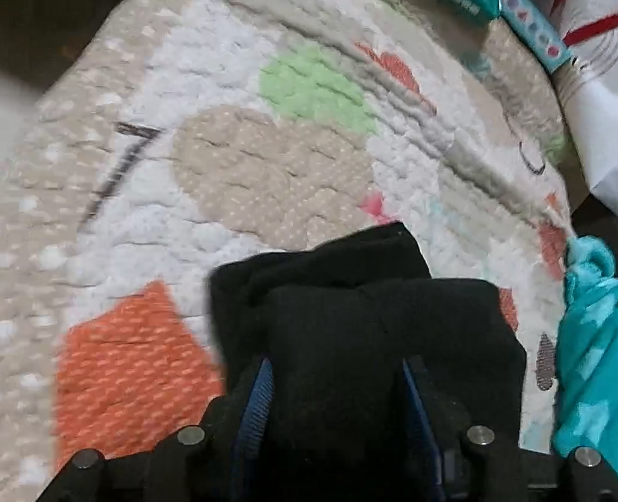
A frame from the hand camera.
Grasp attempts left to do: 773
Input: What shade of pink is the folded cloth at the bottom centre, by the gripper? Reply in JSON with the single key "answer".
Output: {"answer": "The folded cloth isn't pink; it is black."}
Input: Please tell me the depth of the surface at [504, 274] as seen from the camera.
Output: 33.5 centimeters
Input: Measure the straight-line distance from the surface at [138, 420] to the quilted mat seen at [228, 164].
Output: 12.7 centimeters
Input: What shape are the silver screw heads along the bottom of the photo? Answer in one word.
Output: Round
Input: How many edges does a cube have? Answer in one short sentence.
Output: A cube has twelve edges.
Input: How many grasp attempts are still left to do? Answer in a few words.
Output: 773 grasp attempts
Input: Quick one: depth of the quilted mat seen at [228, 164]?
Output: 18.1 centimeters
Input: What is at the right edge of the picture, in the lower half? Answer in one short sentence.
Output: It is a bunched teal cloth with a lighter star pattern.
